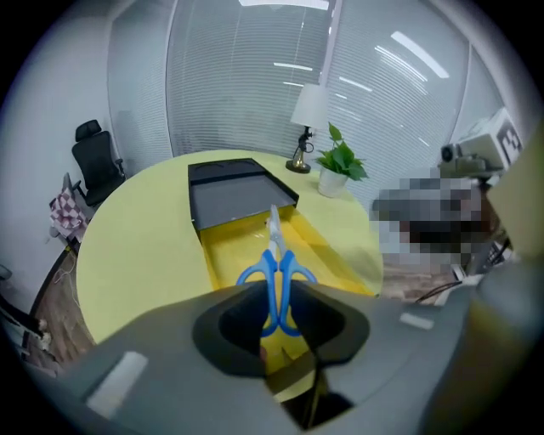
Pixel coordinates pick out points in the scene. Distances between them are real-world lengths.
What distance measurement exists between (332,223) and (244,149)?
0.757 meters

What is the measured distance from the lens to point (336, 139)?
1.262ft

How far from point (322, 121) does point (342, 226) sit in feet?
1.422

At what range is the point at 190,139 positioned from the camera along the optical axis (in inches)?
30.62

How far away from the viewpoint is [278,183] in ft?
0.990

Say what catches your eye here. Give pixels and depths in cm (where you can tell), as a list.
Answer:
- yellow box [228, 252]: 21.8 cm
- scissors [275, 272]

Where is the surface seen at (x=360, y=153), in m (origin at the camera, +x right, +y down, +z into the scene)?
(0.560, -0.415, 0.689)

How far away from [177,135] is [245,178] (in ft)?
3.198

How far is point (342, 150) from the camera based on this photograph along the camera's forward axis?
35.1cm

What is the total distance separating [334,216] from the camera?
36.1 cm

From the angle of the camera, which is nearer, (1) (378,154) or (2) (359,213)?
(2) (359,213)

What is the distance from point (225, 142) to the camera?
0.780m

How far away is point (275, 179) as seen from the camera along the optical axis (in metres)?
0.307

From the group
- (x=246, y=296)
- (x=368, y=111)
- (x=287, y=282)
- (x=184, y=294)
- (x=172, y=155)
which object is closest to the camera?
(x=246, y=296)

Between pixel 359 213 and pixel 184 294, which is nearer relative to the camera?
pixel 184 294

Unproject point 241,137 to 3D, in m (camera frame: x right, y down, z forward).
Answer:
(-0.212, -0.525, 0.747)

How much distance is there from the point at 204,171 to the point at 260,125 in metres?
0.604

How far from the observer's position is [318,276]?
0.208 meters
